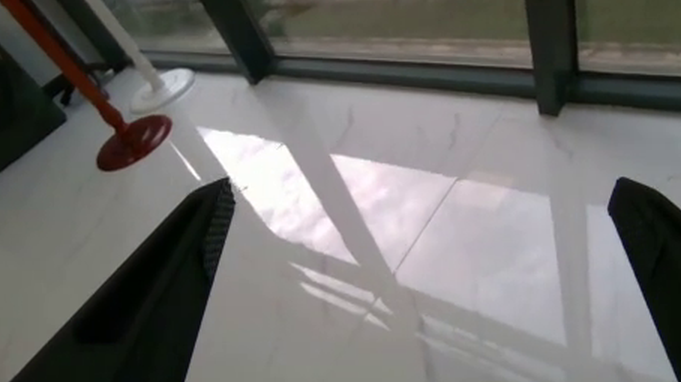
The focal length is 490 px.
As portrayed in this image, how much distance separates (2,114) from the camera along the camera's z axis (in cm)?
305.2

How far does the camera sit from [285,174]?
6.550 feet

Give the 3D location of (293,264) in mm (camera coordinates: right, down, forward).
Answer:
(-153, 243, 1628)

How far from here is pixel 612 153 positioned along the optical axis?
4.823 feet

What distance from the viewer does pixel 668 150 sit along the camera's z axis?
140.5 centimetres

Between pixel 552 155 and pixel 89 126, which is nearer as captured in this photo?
pixel 552 155

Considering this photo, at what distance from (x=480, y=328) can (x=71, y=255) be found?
1.775 meters

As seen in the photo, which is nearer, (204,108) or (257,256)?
(257,256)

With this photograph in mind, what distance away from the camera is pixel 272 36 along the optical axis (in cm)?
260.7

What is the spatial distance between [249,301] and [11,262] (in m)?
1.402

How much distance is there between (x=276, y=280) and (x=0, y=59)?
97.10 inches

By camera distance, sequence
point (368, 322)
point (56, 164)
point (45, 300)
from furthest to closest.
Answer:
point (56, 164), point (45, 300), point (368, 322)

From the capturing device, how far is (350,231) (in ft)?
5.367

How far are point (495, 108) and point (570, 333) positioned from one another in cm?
94.8

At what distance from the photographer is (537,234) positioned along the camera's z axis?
4.464 ft

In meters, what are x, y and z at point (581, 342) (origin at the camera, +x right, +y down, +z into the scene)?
(0.568, 0.358, 1.104)

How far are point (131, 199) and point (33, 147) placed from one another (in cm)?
134.3

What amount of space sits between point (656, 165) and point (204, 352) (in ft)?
4.806

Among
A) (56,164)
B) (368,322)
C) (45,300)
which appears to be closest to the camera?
(368,322)

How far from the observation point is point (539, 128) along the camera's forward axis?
166.4cm

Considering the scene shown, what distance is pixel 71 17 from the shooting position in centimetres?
355.1

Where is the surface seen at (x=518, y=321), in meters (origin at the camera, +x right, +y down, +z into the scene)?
(0.449, 0.330, 1.198)
